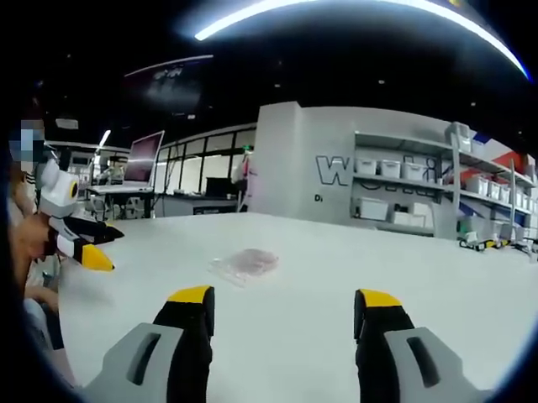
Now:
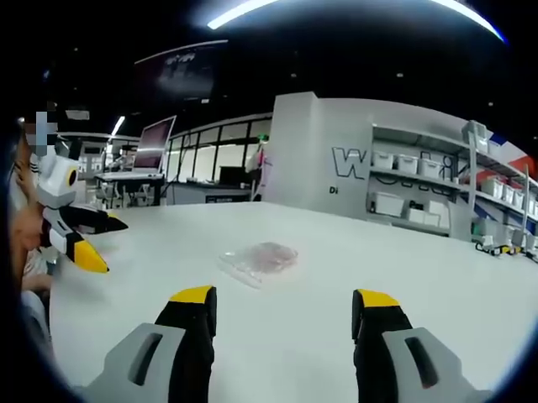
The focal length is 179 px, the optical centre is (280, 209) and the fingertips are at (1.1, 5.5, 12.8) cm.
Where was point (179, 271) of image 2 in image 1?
[174, 276]
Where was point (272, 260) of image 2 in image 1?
[256, 264]
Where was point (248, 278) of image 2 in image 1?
[235, 279]
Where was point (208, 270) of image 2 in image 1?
[198, 274]
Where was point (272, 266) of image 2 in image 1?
[256, 268]
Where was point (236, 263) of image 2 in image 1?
[223, 266]
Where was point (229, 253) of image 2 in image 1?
[217, 259]
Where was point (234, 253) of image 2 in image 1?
[221, 259]
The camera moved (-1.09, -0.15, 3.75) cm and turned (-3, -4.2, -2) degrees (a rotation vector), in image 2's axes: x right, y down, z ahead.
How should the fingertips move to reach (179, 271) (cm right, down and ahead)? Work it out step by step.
Match in image 1: (174, 276)
Lens distortion: too large to triangulate
Depth ≈ 22.0 cm
Right of the camera ≈ -14.8 cm
Down from the camera ≈ 9.1 cm
Offset = (right, down, depth) - fingertips = (-14.8, 9.1, 22.0) - (1.1, 5.5, 12.8) = (-15.9, 3.6, 9.2) cm
Between the fingers? no
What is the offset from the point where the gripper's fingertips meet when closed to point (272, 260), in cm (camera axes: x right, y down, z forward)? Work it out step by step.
Match in image 1: (256, 264)
Lens distortion: small
Corrected for the turn = (256, 264) rotated by (3, 4.2, 2) degrees = (268, 253)
Disparity in y = 253 - 260 = -7 px, too small to triangulate
Depth ≈ 28.4 cm
Right of the camera ≈ -1.3 cm
Down from the camera ≈ 8.4 cm
Offset = (right, down, depth) - fingertips = (-1.3, 8.4, 28.4) - (1.1, 5.5, 12.8) = (-2.4, 2.9, 15.6) cm
Between the fingers? no
